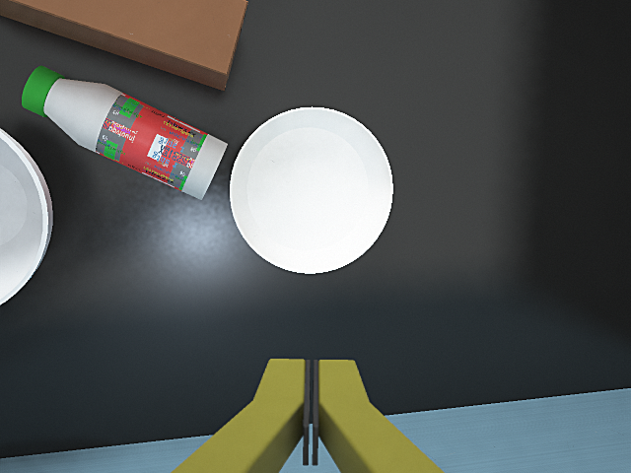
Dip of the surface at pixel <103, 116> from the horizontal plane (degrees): 7°
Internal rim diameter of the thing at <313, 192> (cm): 12 centimetres
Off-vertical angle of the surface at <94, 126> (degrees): 75°
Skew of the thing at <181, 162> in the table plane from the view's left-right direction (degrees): 26°
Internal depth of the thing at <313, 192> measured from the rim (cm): 2 centimetres
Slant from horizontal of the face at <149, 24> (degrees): 0°
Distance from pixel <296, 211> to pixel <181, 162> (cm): 10 centimetres
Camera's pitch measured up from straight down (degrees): 15°
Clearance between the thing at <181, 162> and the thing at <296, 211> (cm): 1 centimetre
